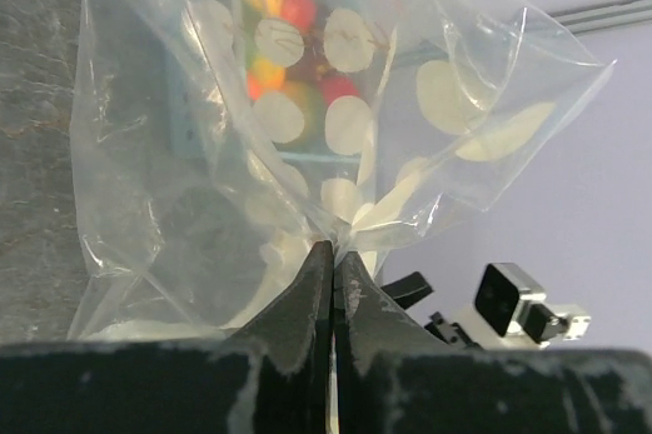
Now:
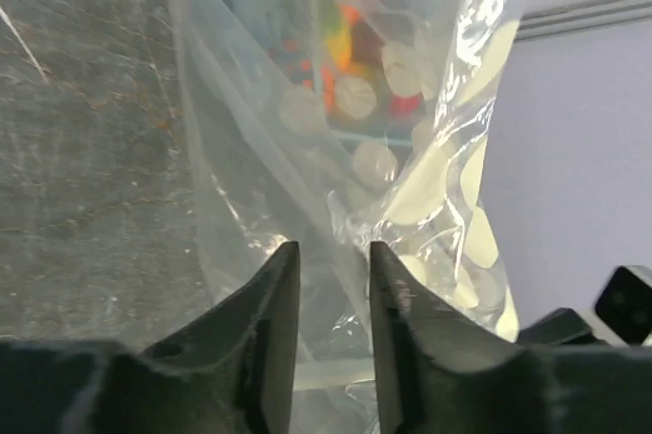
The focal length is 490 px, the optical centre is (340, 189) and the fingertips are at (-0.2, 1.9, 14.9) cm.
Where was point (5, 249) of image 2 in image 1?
out of view
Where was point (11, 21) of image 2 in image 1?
out of view
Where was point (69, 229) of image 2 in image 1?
out of view
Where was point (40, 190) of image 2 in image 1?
out of view
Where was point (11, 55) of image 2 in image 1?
out of view
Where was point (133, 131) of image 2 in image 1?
[54, 158]
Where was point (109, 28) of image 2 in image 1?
[26, 55]
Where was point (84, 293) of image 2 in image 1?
[1, 324]
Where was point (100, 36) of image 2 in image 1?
[16, 64]
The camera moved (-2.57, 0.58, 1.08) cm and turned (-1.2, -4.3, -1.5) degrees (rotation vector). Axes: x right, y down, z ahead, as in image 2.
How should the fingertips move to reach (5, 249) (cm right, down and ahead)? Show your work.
Match in image 1: out of view, so can't triangulate
Depth: about 23.1 cm
Right of the camera: about -16.0 cm
Down from the camera: about 2.9 cm
Offset = (right, down, depth) - fingertips = (-16.0, 2.9, 23.1) - (-0.2, 1.9, 14.9) = (-15.8, 1.0, 8.2) cm
Between the fingers? no
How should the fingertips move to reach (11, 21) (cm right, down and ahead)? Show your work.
Match in image 1: out of view, so can't triangulate
Depth: about 24.0 cm
Right of the camera: about -16.3 cm
Down from the camera: about -8.3 cm
Offset = (right, down, depth) - fingertips = (-16.3, -8.3, 24.0) - (-0.2, 1.9, 14.9) = (-16.1, -10.2, 9.1) cm
Between the fingers? no
